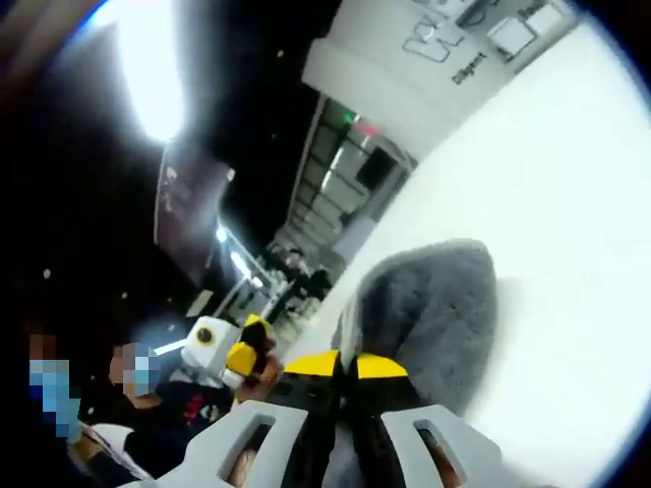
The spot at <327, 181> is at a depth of 4425 millimeters.
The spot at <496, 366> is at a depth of 86 millimeters.
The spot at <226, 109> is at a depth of 1773 millimeters.
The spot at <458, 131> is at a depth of 642 millimeters.
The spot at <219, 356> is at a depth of 212 millimeters.
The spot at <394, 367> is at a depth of 84 millimeters.
